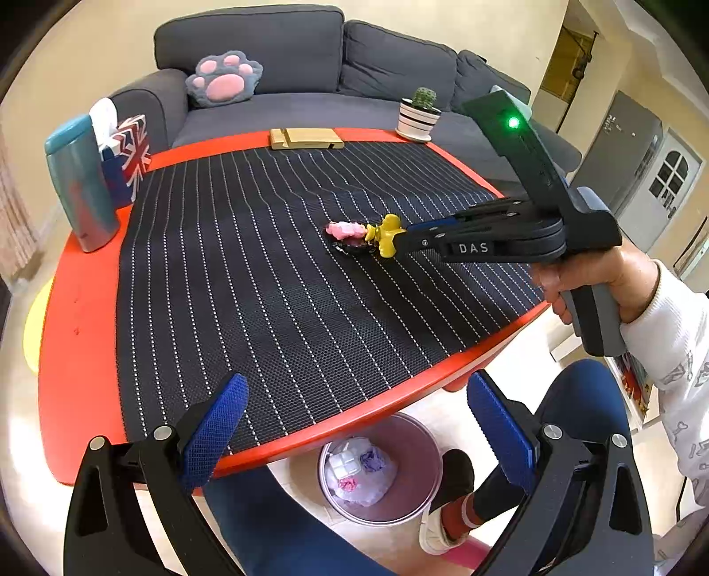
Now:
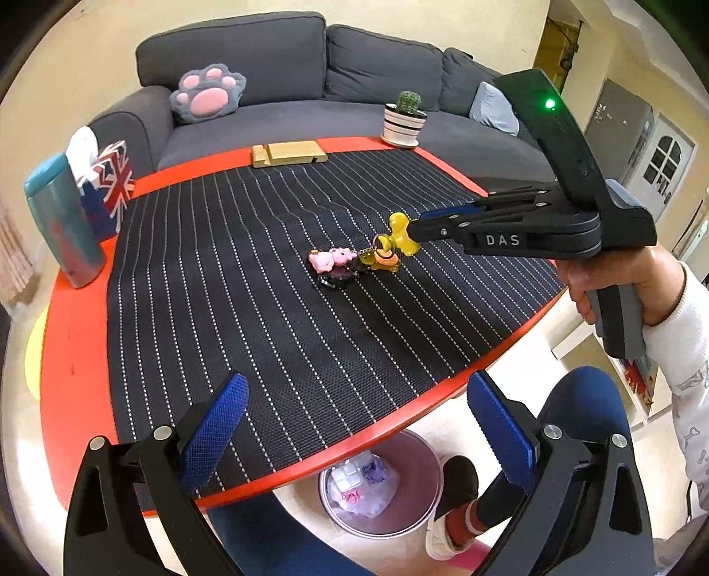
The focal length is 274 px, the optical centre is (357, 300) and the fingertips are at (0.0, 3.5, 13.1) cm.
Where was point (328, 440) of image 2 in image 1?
[343, 404]
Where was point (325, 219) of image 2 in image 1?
[343, 199]
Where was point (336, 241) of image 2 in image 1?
[353, 218]
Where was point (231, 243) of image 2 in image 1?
[251, 215]
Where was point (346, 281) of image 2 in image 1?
[362, 251]
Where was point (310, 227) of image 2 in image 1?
[328, 205]
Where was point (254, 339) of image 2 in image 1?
[272, 305]
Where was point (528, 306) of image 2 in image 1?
[528, 299]
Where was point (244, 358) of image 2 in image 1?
[261, 323]
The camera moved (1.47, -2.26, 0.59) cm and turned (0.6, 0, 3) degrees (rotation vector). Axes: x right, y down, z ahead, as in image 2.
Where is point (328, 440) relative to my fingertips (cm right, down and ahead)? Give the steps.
Match in image 1: (343, 404)
Lens distortion: too large to triangulate
Depth by eye ≈ 17.1 cm
Right of the camera ≈ -2.0 cm
Down from the camera ≈ 9.7 cm
From the fingertips = (right, down, depth) − fingertips = (-2.0, 9.7, 17.1) − (0.0, 3.5, 13.1) = (-2.0, 6.2, 4.0) cm
If I closed now, would that point be between the fingertips? no
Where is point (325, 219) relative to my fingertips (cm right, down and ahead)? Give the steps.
Match in image 1: (343, 199)
Lens distortion: too large to triangulate
Depth by eye ≈ 30.7 cm
Right of the camera ≈ -3.6 cm
Down from the camera ≈ -9.4 cm
From the fingertips = (right, down, depth) − fingertips = (-3.6, -9.4, 30.7) − (0.0, 3.5, 13.1) = (-3.6, -12.9, 17.6) cm
If I closed now, would that point be between the fingertips? no
